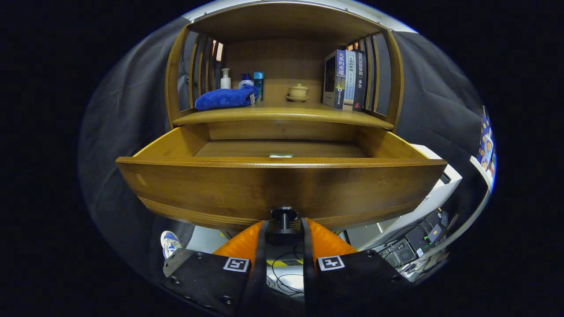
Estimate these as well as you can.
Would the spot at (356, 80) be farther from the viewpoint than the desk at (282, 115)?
Yep.
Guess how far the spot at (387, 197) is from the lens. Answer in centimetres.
14.6 centimetres.
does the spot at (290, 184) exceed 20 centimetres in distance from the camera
Nope.
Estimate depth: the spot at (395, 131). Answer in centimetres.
28.1 centimetres.
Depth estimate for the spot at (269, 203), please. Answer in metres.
0.142 metres.
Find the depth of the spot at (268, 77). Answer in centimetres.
51.0 centimetres.
